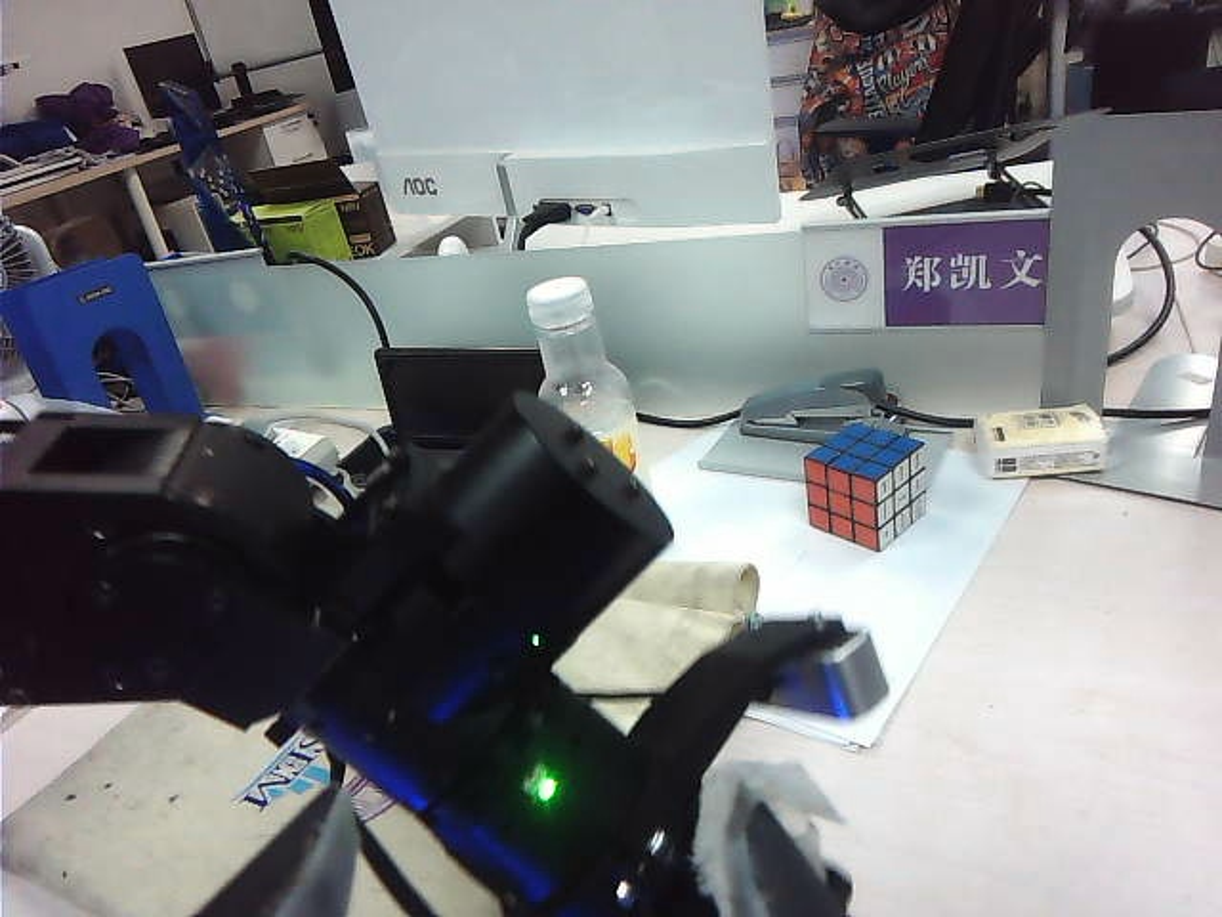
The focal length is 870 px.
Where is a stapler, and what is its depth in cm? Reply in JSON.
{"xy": [804, 411], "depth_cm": 71.2}
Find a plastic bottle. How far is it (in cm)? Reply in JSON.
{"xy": [587, 386], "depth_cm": 57.0}
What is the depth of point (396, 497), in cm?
22.9
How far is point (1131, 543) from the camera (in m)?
0.549
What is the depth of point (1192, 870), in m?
0.367
